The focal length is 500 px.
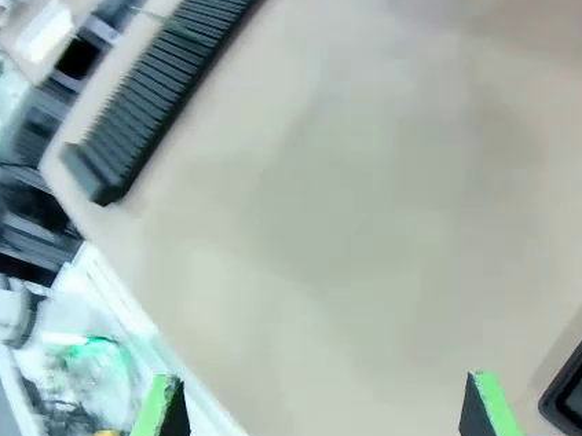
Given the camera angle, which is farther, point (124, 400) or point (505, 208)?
point (124, 400)

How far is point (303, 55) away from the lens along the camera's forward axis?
1.953 ft

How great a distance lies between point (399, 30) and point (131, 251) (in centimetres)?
44.1

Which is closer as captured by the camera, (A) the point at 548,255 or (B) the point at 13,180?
(A) the point at 548,255

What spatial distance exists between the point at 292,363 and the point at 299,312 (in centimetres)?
5.0

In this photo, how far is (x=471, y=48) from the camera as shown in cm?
47.0

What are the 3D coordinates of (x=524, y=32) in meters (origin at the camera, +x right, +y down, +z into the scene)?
(0.235, -0.192, 0.442)

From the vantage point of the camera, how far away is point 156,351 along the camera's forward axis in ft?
2.55

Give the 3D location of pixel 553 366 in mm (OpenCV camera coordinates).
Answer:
(200, 111, 328)

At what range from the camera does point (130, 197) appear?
2.261 ft

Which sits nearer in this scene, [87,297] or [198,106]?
[198,106]

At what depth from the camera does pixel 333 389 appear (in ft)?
1.39

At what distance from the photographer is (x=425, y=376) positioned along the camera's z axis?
1.257 feet

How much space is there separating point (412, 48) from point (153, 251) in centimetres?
39.9

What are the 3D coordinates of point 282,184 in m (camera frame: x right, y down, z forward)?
(-0.009, -0.036, 0.540)

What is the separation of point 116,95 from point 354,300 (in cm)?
55.4

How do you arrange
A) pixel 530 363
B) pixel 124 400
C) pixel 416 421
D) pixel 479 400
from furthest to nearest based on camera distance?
pixel 124 400
pixel 416 421
pixel 530 363
pixel 479 400

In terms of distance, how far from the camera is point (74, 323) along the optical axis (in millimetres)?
848

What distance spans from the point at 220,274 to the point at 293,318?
11.2cm

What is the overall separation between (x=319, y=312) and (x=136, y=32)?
673mm

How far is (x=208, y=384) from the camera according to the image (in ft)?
1.64

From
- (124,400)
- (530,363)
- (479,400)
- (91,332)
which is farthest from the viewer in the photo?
(91,332)

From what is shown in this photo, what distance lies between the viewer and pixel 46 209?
2004 millimetres
